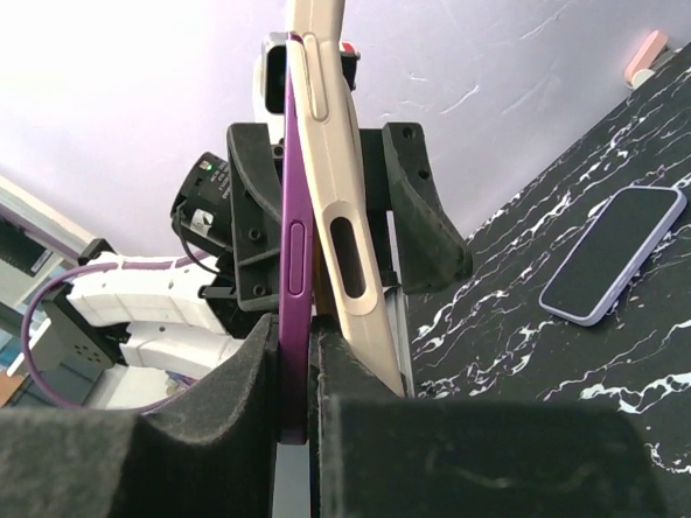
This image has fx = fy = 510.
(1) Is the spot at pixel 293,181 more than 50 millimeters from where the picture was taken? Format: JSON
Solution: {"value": true}
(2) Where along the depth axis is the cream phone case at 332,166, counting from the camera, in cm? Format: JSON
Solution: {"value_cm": 11.4}
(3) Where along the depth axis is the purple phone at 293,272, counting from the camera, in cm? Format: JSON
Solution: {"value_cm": 11.7}
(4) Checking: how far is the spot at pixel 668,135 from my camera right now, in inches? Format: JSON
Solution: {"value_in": 21.2}
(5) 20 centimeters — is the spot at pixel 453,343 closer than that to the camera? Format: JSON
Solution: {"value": false}
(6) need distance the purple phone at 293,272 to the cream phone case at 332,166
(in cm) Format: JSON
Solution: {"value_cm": 2.6}
